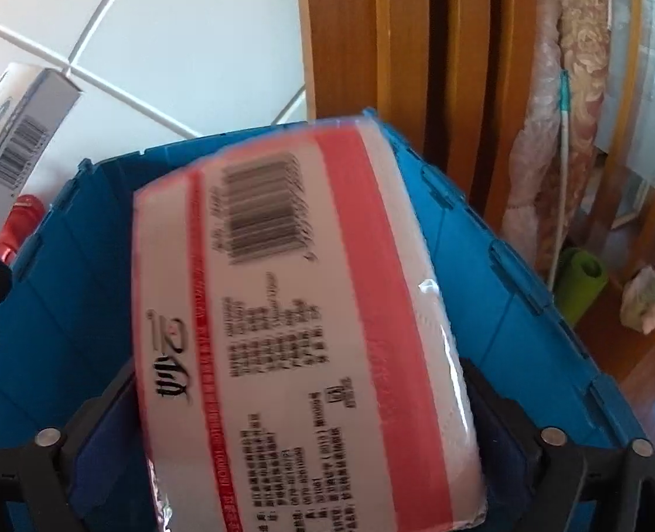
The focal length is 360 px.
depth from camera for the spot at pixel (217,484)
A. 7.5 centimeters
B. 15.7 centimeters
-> A. 7.5 centimeters
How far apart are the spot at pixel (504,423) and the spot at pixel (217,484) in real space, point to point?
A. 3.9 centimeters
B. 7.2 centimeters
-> B. 7.2 centimeters
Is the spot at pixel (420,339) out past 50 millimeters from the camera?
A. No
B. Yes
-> B. Yes
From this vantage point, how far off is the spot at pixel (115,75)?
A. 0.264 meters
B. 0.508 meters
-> B. 0.508 meters
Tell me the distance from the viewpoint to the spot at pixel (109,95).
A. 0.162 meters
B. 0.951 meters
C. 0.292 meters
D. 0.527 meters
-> D. 0.527 meters
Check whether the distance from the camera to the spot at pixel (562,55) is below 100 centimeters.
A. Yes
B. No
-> A. Yes
